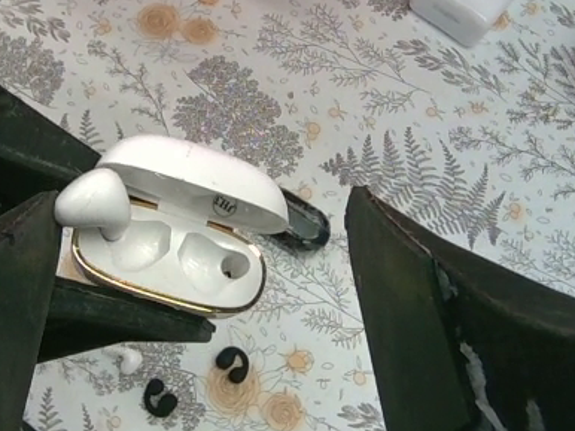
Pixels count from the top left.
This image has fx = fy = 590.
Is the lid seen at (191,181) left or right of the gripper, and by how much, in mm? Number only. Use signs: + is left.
+3
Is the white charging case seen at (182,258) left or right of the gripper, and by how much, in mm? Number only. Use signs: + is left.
+6
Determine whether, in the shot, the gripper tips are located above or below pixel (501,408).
above
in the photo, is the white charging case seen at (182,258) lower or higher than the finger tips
lower
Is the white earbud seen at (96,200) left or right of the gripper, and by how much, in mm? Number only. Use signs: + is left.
+27
